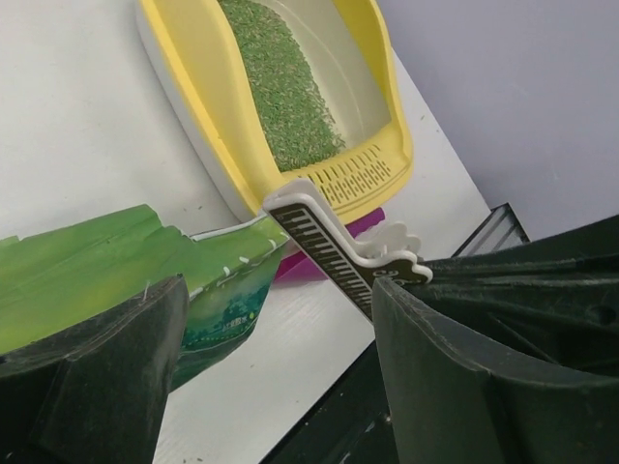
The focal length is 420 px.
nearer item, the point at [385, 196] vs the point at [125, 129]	The point at [125, 129]
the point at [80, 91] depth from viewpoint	425 mm
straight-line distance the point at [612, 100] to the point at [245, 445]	684 mm
